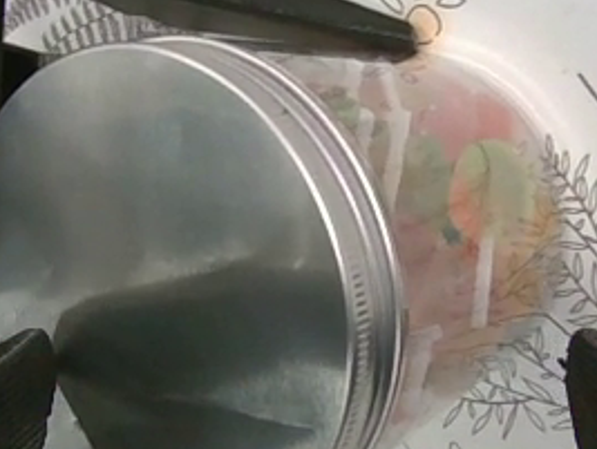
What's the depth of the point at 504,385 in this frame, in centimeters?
Close to 21.3 centimeters.
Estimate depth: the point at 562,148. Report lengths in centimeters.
19.8 centimeters or so.
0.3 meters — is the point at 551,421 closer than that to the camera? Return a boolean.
true
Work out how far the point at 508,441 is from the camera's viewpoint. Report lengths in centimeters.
21.5 centimeters, roughly.
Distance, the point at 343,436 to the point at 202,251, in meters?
I'd say 0.034 meters.
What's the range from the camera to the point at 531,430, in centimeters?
21.1 centimeters, roughly.
